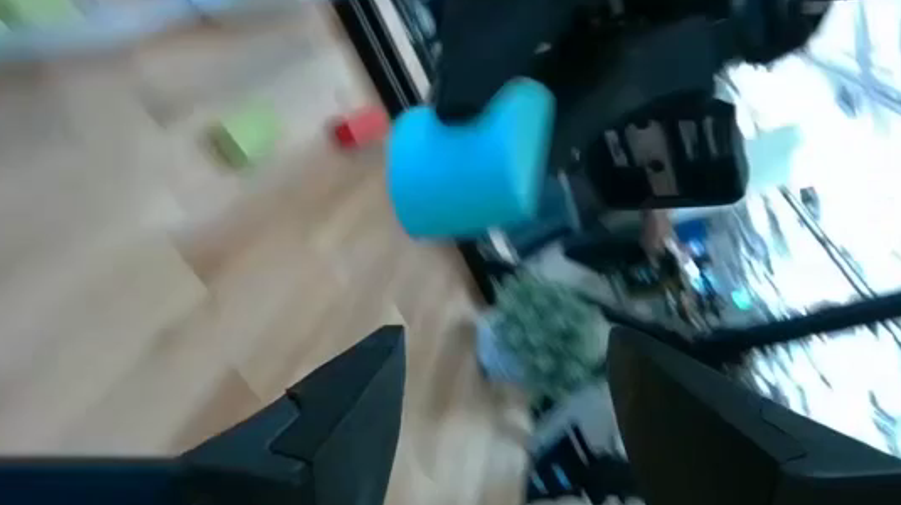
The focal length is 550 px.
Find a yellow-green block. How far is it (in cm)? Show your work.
Pixel: (245, 135)
Opposite edges: (235, 110), (260, 160)
Span in pixels = √((260 - 235)² + (160 - 110)²) = 56 px
Actual span ≈ 4.1 cm
Distance from the camera = focal length × actual span / span in pixels = 550 × 4.1 / 56 = 40.3 cm
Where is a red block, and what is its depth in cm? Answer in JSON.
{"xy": [359, 128], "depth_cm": 53.5}
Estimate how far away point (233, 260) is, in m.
0.35
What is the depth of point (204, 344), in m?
0.31
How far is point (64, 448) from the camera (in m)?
0.23
